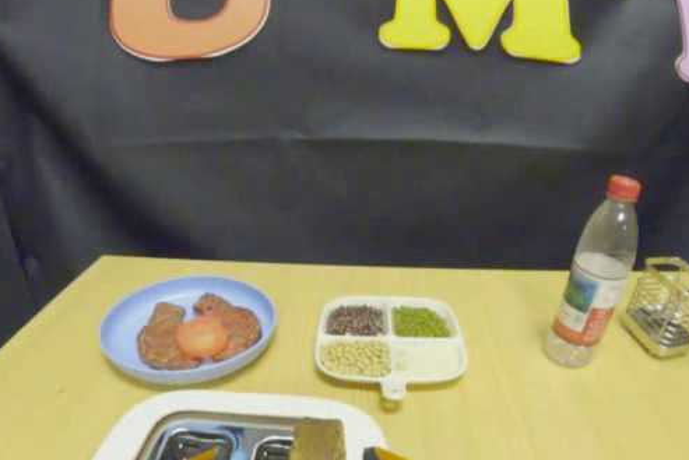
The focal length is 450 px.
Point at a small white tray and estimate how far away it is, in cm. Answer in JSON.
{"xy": [429, 361], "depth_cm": 44.8}
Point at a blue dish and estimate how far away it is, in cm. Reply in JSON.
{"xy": [180, 291], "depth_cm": 57.0}
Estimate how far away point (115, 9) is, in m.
0.607
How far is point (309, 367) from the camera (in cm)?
46.4
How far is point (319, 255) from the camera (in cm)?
78.5
